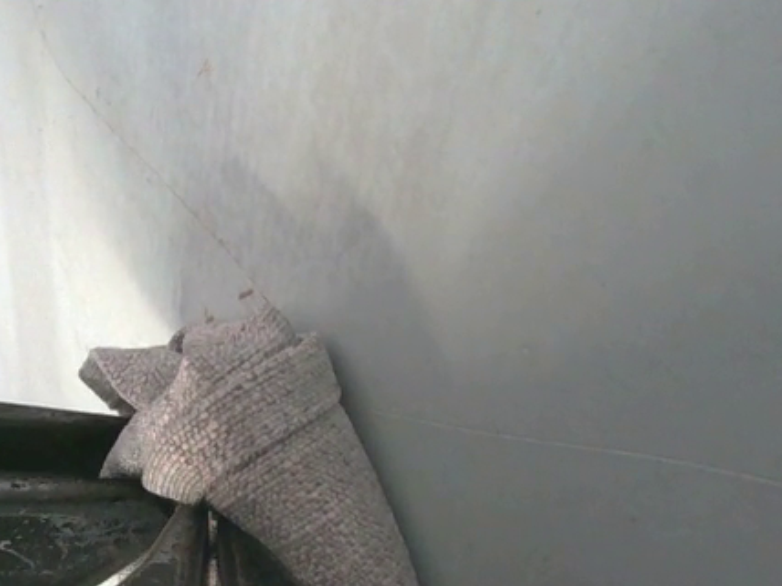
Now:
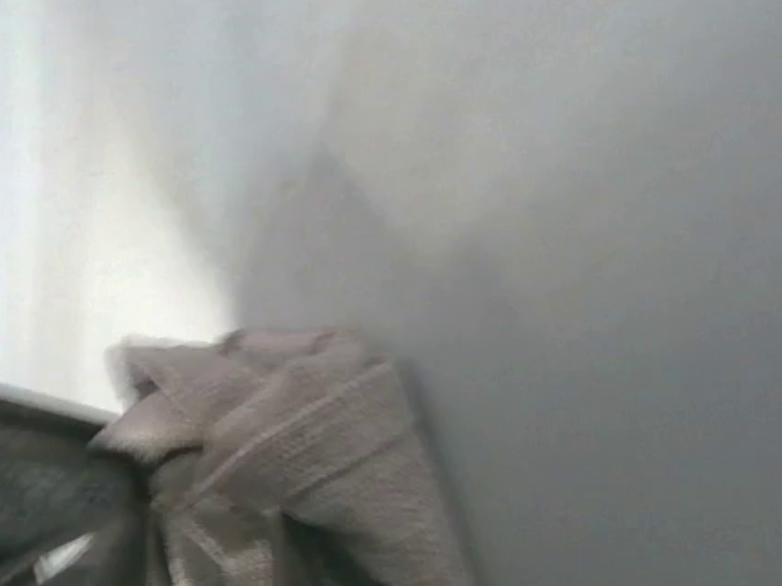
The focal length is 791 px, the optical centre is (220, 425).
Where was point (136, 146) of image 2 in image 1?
[61, 88]
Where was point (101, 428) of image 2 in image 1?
moved
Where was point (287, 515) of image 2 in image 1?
moved
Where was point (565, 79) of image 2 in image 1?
out of view
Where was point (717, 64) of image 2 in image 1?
out of view
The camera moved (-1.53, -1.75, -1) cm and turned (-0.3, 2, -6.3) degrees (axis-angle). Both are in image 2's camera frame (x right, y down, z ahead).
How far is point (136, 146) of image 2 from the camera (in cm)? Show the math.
Match in image 1: (61, 88)
Lens distortion: small
Corrected for the turn = (61, 88) rotated by (0.3, -2, 6.3) degrees = (70, 64)
Shift in y = 64 - 146 = -82 px
Pixels from centre = 64 - 425 = -361 px
Depth = (focal length * move down - pixels from centre * move ahead) / shift = (791 * (-1.75) - (-361) * (-1)) / (-82) = (-1384.25 - 361) / (-82) = -1745.25 / (-82) = 21.3 cm
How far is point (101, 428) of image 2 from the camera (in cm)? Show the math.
Match in image 1: it moved, so can't triangulate
Depth by eye: about 15.0 cm
